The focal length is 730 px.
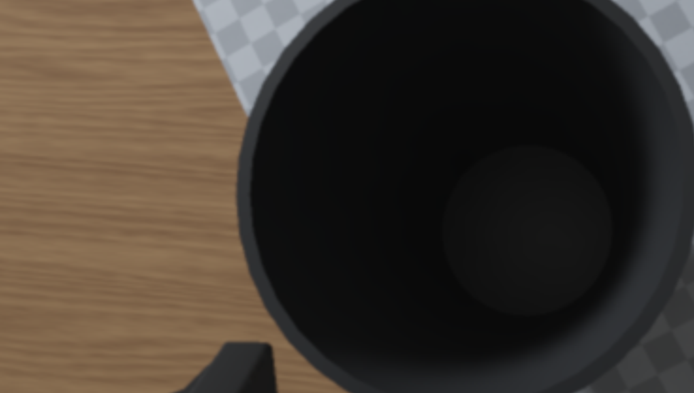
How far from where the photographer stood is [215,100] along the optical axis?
0.29 metres

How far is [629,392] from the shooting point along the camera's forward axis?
0.22m

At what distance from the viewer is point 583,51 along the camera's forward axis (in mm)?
154

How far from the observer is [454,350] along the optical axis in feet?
0.58

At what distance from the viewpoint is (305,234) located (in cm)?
16.9

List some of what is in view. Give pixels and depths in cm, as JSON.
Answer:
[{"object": "cup", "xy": [467, 187], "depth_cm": 24.6}]

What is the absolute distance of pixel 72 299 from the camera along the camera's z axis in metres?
0.30

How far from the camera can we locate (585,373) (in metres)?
0.12
